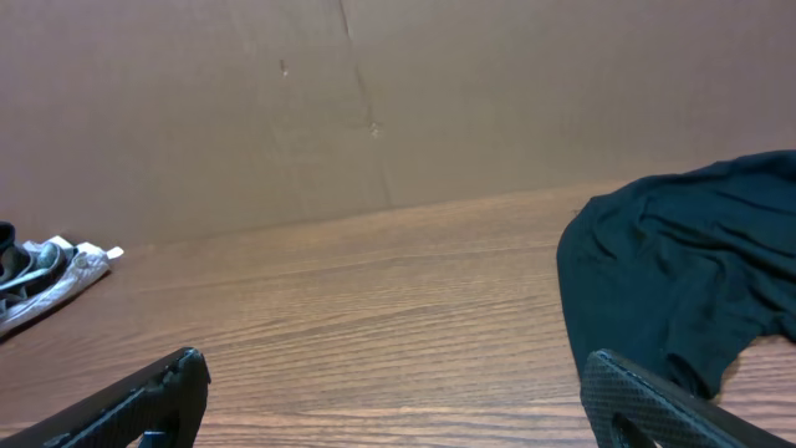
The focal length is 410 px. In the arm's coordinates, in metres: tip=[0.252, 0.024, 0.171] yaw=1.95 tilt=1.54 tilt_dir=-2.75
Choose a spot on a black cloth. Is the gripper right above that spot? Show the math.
Black cloth: at (678, 244)
Where the gripper would land: below the image
Error right in the image ≈ 0.251 m
Error up in the image ≈ 0.281 m
Image right, in the arm's axes = (cos(yaw), sin(yaw)) = (cos(1.95), sin(1.95)) = (-0.370, 0.929)
Image up, in the arm's axes = (-sin(yaw), cos(yaw)) = (-0.929, -0.370)
Move = error right · image right + error up · image up = 0.251 · (-0.370, 0.929) + 0.281 · (-0.929, -0.370) = (-0.354, 0.129) m
Target = tip + move = (0.252, 0.024) + (-0.354, 0.129) = (-0.102, 0.153) m
Length of the move = √((-0.354)² + 0.129²) = 0.377 m
Lined up (within 0.02 m)? 0.377 ≥ 0.02, so no
